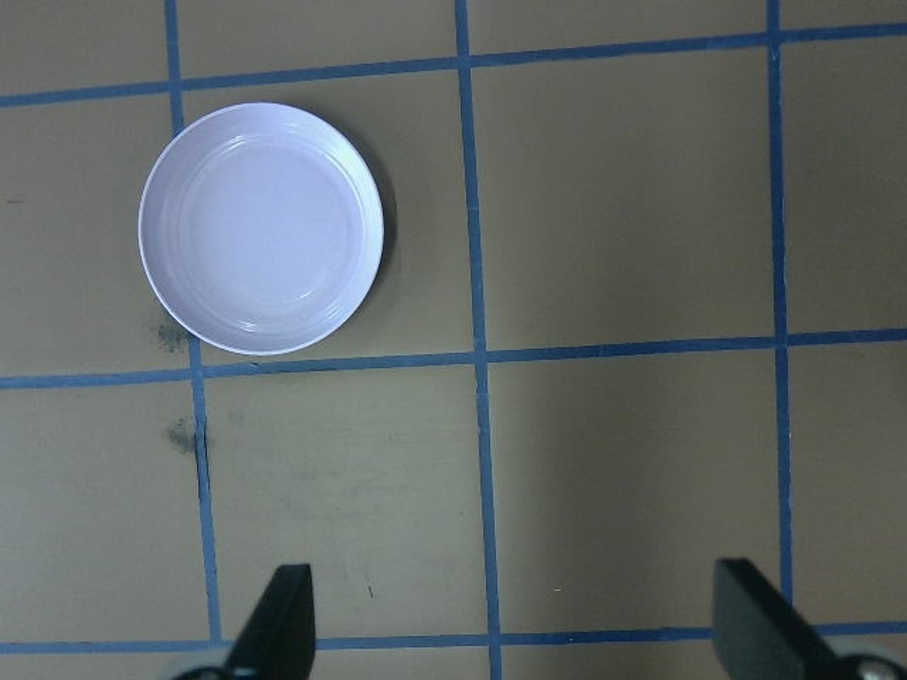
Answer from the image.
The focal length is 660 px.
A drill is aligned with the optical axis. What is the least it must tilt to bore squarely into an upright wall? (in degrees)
85
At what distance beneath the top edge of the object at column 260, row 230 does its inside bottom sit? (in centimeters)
2.2
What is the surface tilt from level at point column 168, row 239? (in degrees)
36
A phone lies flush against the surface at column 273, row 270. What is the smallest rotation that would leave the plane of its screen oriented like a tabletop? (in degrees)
0
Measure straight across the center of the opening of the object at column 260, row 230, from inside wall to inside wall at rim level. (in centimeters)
18.1
